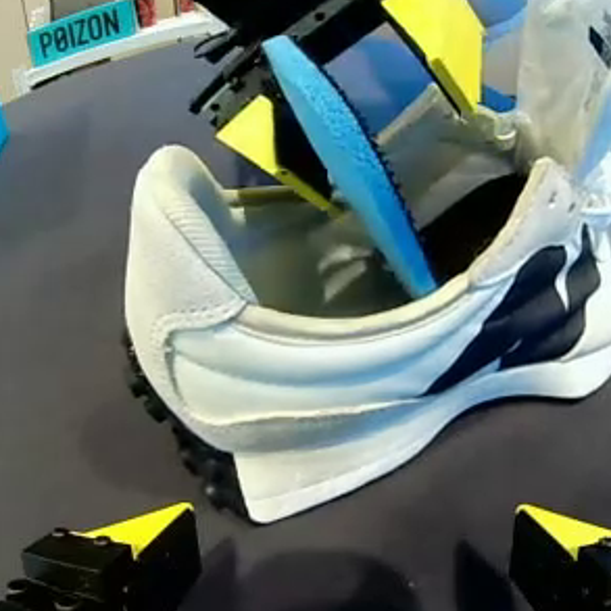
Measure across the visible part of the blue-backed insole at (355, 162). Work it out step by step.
Real span: about 1.3 cm
Endpoints: (329, 177), (375, 151)
Span in pixels = sqrt((375 - 329)^2 + (177 - 151)^2) = 53 px
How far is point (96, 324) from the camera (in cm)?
21.7
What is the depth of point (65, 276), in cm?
24.3
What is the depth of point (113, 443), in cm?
17.4
